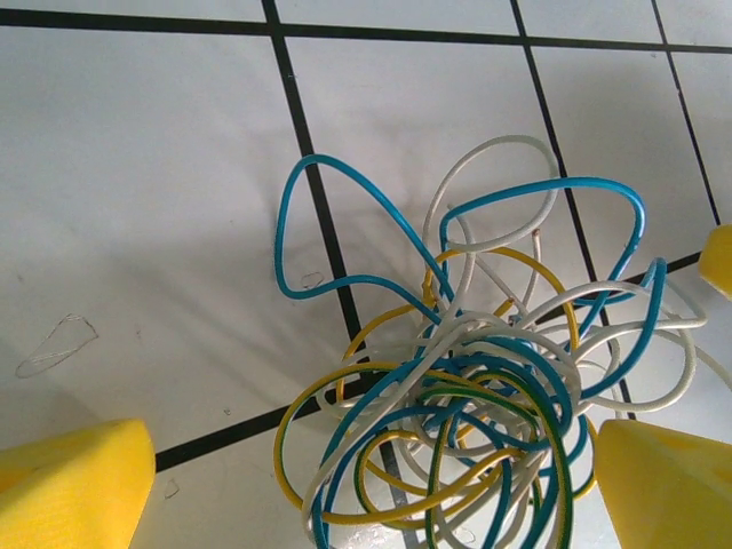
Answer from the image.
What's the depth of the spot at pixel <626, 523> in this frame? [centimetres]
From where the picture was taken, the spot at pixel <626, 523> is about 8.5 centimetres away.
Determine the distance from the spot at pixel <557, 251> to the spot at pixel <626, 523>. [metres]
The vector from the spot at pixel <557, 251> to the spot at pixel <626, 523> has a length of 0.097 metres.
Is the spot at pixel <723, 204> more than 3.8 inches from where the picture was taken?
yes
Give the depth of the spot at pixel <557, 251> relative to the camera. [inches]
The spot at pixel <557, 251> is at a depth of 6.4 inches.
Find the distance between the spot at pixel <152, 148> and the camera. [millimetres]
From the viewpoint of this photo, the spot at pixel <152, 148> is 105 millimetres away.
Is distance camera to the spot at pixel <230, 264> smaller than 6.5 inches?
yes
